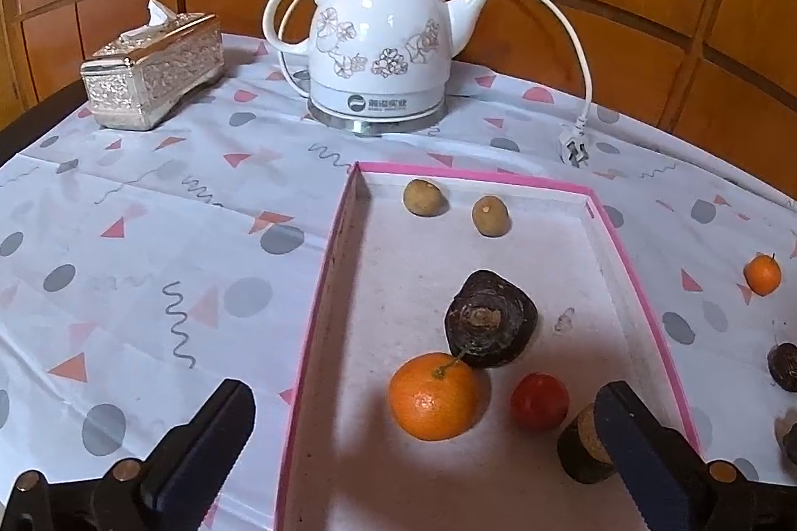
point-to-point distance the orange near x=435, y=387–the tissue box near x=136, y=78 (cm) = 43.5
the orange near x=435, y=387 range from camera (cm) = 16.4
true width of the orange near x=435, y=387 (cm) = 3.9
